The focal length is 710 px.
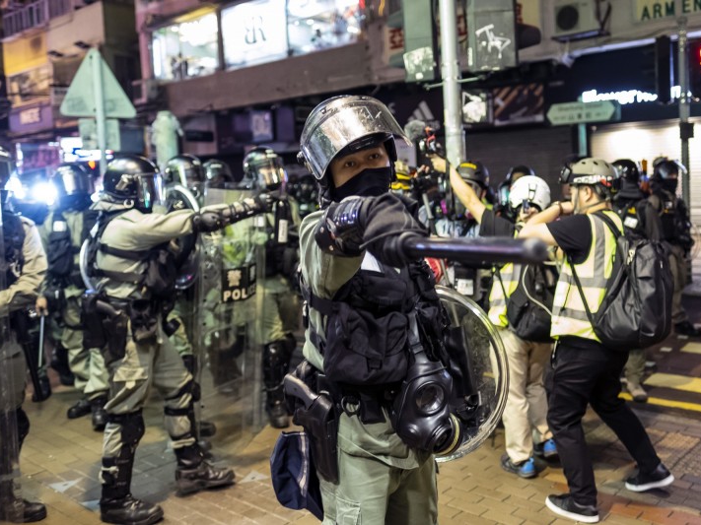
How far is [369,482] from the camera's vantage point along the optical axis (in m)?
2.51

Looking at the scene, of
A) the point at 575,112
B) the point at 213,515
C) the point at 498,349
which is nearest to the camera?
the point at 498,349

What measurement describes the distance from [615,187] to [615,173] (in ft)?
0.29

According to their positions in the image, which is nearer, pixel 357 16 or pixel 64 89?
pixel 357 16

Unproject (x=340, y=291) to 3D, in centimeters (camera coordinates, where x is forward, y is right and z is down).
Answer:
(239, -3, 10)

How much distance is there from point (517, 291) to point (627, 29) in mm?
9655

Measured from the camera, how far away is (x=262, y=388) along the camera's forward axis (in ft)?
21.0

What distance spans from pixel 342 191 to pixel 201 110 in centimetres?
2009

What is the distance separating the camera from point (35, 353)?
7.37m

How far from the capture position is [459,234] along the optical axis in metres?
5.80

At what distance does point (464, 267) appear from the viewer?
568cm

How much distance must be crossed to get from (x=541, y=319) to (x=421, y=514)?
2.35m

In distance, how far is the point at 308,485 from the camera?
2.76m

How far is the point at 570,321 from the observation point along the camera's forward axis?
13.9ft

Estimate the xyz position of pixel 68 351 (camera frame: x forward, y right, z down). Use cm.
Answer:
(757, -302, 95)

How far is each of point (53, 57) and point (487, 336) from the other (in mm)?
28049

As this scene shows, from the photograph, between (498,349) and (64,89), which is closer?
(498,349)

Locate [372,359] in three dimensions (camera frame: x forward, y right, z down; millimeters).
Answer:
(2363, 72, 320)

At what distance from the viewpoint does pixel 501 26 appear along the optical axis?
5621mm

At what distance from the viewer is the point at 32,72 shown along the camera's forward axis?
28979 millimetres

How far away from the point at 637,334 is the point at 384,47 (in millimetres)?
13455

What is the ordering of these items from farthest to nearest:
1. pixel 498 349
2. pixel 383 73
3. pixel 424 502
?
1. pixel 383 73
2. pixel 498 349
3. pixel 424 502

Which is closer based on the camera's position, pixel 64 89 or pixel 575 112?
pixel 575 112
